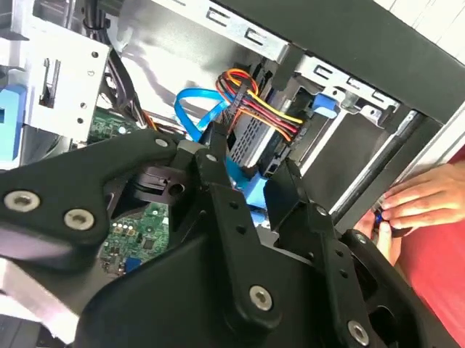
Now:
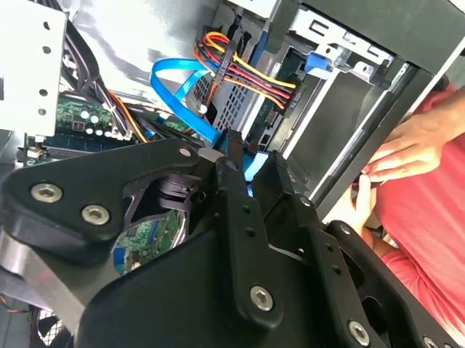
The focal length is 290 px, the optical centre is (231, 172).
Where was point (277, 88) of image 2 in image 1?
[285, 122]
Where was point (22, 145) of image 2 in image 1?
[66, 150]
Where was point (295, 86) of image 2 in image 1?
[301, 122]
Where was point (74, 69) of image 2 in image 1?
[116, 90]
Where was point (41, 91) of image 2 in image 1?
[81, 104]
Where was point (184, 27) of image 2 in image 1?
[219, 63]
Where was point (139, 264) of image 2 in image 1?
hidden
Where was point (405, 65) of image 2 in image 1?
[412, 112]
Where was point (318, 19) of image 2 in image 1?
[322, 64]
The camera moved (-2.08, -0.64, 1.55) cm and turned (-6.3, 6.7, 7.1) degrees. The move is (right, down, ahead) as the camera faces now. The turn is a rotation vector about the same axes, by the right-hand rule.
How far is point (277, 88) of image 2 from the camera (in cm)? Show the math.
Same point in image 1: (285, 122)
Lens distortion: small
With the camera's turn undone = (285, 122) rotated by (6.3, -6.7, -7.1) degrees = (243, 85)
Disparity in x = 243 - 277 = -34 px
Pixels from centre = 243 - 231 = 12 px
Depth = (focal length × move right - pixels from centre × move ahead) / disparity = (290 × (-2.08) - 12 × 1.55) / (-34) = (-603.2 - 18.6) / (-34) = -621.8 / (-34) = 18.3 cm
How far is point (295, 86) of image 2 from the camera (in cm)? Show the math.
Same point in image 1: (301, 122)
Lens distortion: small
With the camera's turn undone = (301, 122) rotated by (6.3, -6.7, -7.1) degrees = (259, 83)
Disparity in x = 259 - 295 = -36 px
Pixels from centre = 259 - 231 = 28 px
Depth = (focal length × move right - pixels from centre × move ahead) / disparity = (290 × (-2.08) - 28 × 1.55) / (-36) = (-603.2 - 43.4) / (-36) = -646.6 / (-36) = 18.0 cm
